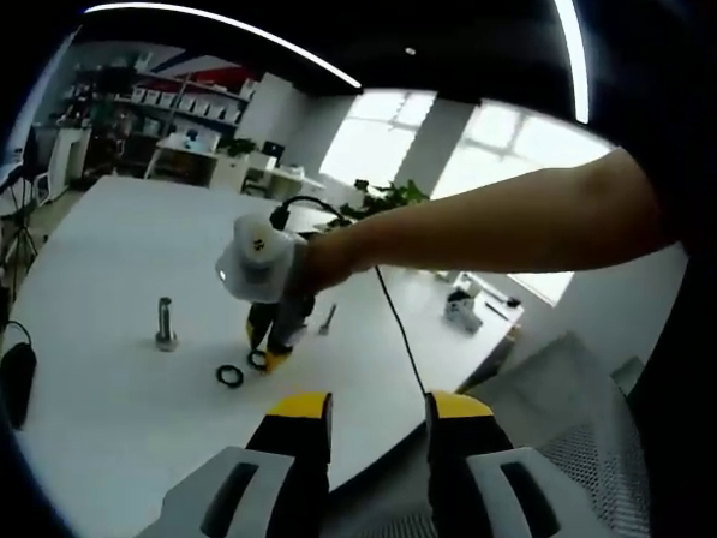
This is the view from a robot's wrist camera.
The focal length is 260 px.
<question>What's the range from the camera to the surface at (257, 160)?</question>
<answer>3142mm</answer>
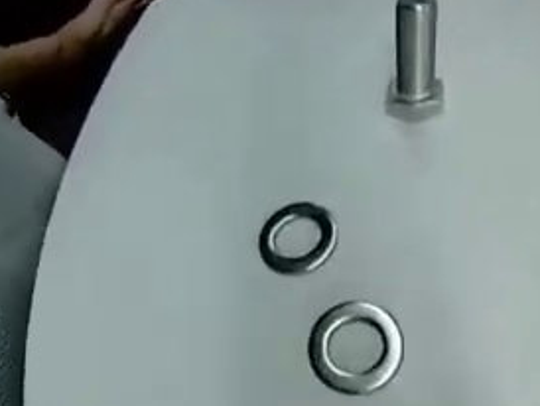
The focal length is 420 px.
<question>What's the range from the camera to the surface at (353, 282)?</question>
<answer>166mm</answer>
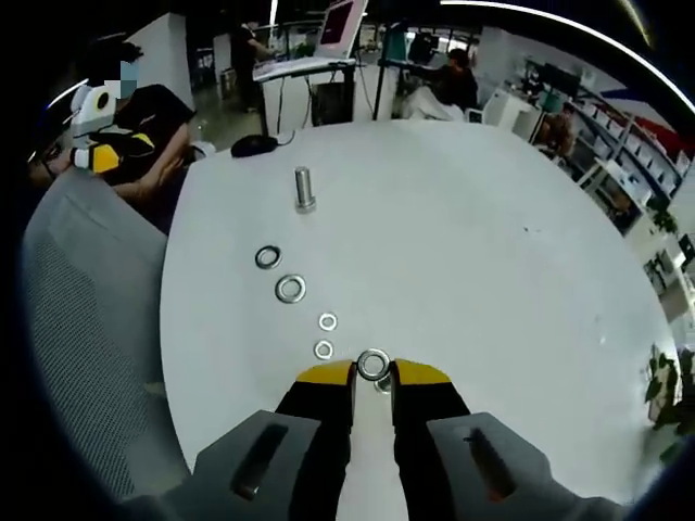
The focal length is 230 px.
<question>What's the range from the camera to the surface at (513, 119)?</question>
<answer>2824mm</answer>
